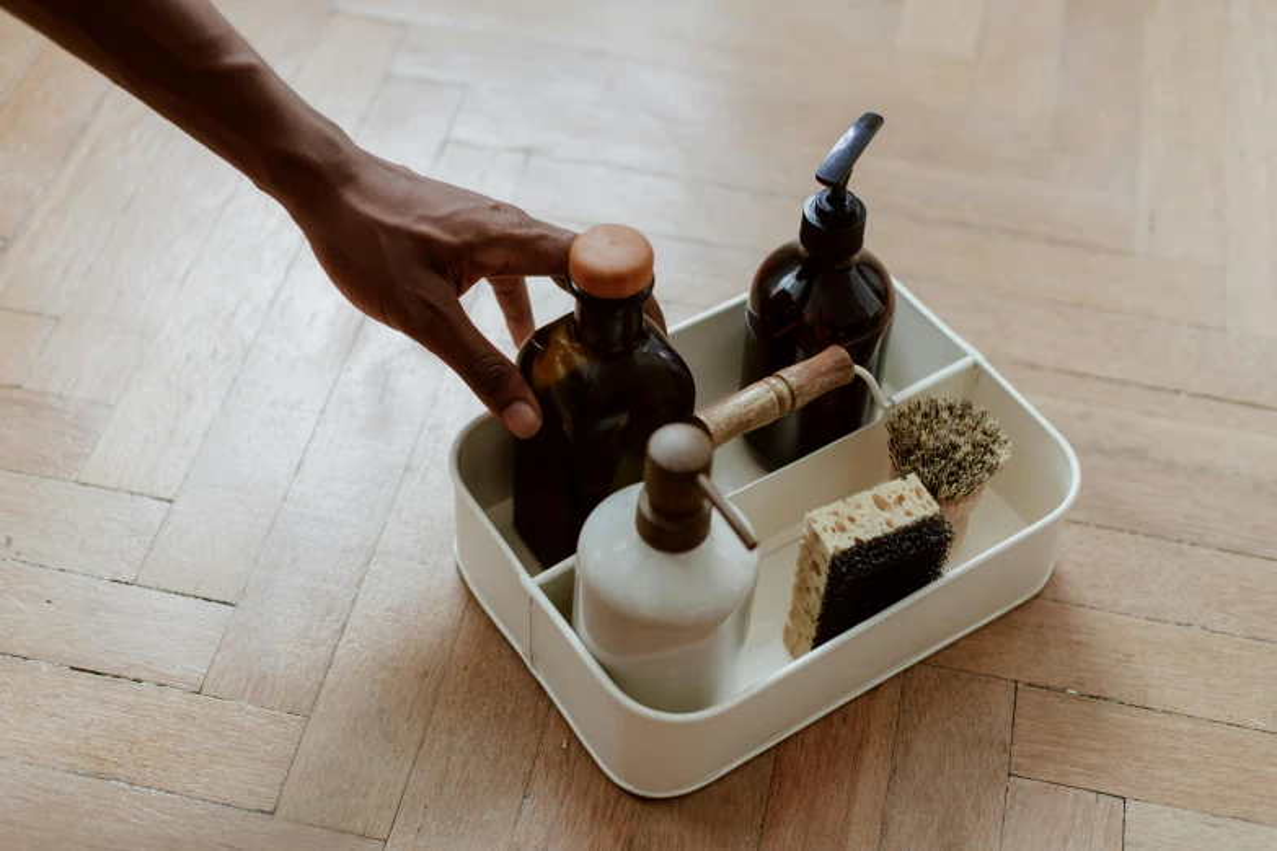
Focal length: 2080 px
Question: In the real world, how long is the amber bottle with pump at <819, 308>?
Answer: 0.182m

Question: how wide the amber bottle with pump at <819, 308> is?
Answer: 0.073m

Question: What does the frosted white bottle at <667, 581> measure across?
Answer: 0.084m

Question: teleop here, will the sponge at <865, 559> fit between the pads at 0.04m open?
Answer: no

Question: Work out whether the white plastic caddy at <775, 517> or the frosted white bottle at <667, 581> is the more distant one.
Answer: the white plastic caddy

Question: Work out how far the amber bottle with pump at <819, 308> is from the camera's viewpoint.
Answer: 1.066m

